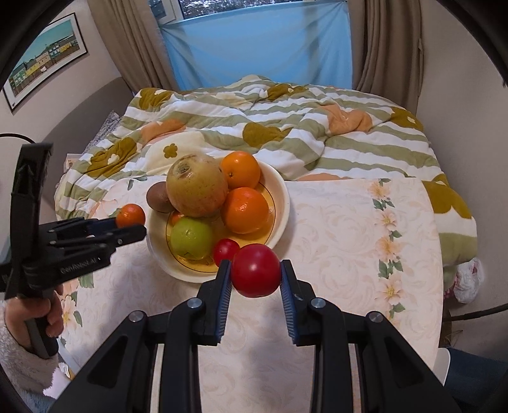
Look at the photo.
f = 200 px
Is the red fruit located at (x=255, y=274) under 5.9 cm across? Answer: yes
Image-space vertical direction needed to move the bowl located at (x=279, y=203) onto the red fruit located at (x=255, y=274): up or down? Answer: down
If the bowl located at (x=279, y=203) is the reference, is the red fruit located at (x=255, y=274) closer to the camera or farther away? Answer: closer
